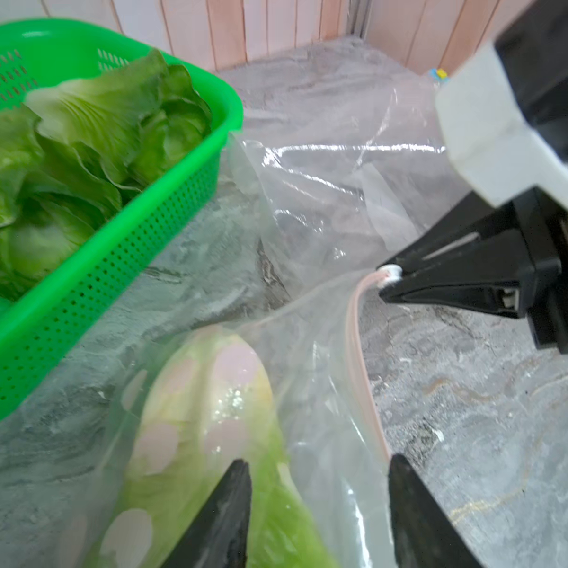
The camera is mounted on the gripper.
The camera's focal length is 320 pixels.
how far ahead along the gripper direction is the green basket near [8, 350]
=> 0.076 m
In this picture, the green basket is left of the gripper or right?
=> Left
